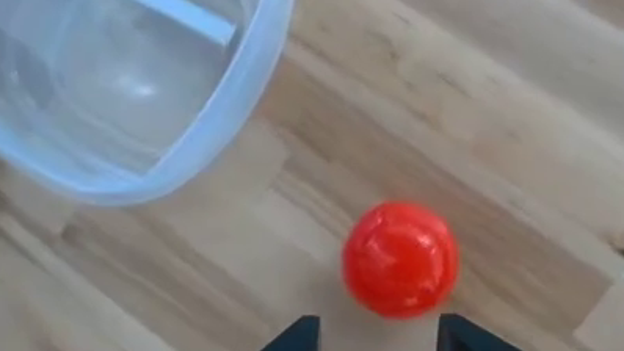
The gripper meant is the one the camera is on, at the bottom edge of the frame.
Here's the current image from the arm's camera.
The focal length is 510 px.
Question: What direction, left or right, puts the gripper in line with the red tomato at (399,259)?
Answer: right

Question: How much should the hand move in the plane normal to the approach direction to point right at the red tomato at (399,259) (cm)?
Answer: right 1.7 cm, then down 2.6 cm

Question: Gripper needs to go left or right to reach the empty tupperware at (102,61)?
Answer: left

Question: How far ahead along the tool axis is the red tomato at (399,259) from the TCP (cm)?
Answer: around 11.2 cm

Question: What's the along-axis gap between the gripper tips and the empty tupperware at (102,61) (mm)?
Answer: around 213 mm

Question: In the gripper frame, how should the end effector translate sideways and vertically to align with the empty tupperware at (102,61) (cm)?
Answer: left 14.4 cm, then up 5.5 cm

